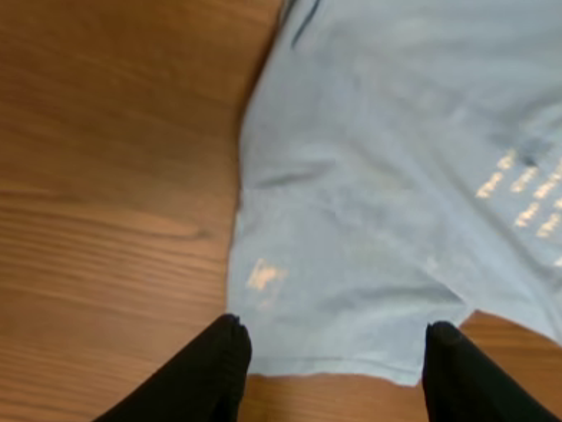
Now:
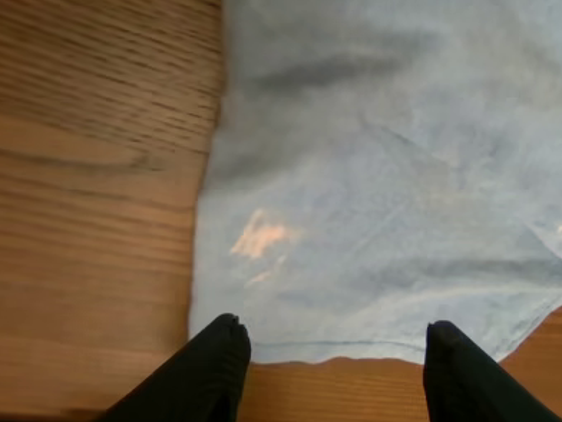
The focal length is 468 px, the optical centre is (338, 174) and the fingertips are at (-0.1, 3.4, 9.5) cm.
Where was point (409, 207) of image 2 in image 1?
[344, 254]
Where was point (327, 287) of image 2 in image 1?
[306, 311]
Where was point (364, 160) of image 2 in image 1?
[312, 225]
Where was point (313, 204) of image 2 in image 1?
[289, 254]
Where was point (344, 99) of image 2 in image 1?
[295, 192]
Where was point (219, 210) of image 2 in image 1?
[239, 259]
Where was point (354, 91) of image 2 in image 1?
[300, 188]
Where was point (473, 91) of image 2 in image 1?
[359, 186]
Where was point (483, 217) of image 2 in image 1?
[390, 259]
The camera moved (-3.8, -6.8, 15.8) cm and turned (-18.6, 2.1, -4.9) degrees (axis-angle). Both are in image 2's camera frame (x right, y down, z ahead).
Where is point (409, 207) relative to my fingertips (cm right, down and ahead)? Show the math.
In image 1: (344, 254)
Lens distortion: small
Without the rotation = (344, 254) rotated by (18.6, -2.1, 4.9) degrees = (326, 100)
Parallax in y = 100 - 207 = -107 px
Pixels from centre = 100 - 174 = -74 px
Depth = (focal length * move down - pixels from centre * move ahead) / parallax = (468 * (-6.8) - (-74) * 15.8) / (-107) = (-3182.4 - (-1169.2)) / (-107) = -2013.2 / (-107) = 18.8 cm
Right of the camera = (x - centre x) * depth / focal length = (409 - 338) * 18.8 / 468 = 2.9 cm
Down from the camera = (y - centre y) * depth / focal length = (207 - 174) * 18.8 / 468 = 1.3 cm
From the fingertips = (right, down, depth) - fingertips = (2.9, 1.3, 18.8) - (-0.1, 3.4, 9.5) = (3.0, -2.1, 9.3) cm
If I closed now, would that point be between the fingertips? no
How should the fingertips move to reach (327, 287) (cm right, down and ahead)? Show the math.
In image 1: (306, 311)
Lens distortion: small
Without the rotation = (306, 311) rotated by (18.6, -2.1, 4.9) degrees = (285, 152)
Parallax in y = 152 - 287 = -135 px
Pixels from centre = 152 - 174 = -22 px
Depth = (focal length * move down - pixels from centre * move ahead) / parallax = (468 * (-6.8) - (-22) * 15.8) / (-135) = (-3182.4 - (-347.6)) / (-135) = -2834.8 / (-135) = 21.0 cm
Right of the camera = (x - centre x) * depth / focal length = (327 - 338) * 21.0 / 468 = -0.5 cm
Down from the camera = (y - centre y) * depth / focal length = (287 - 174) * 21.0 / 468 = 5.1 cm
From the fingertips = (right, down, depth) - fingertips = (-0.5, 5.1, 21.0) - (-0.1, 3.4, 9.5) = (-0.4, 1.7, 11.5) cm
If I closed now, would that point be between the fingertips? no
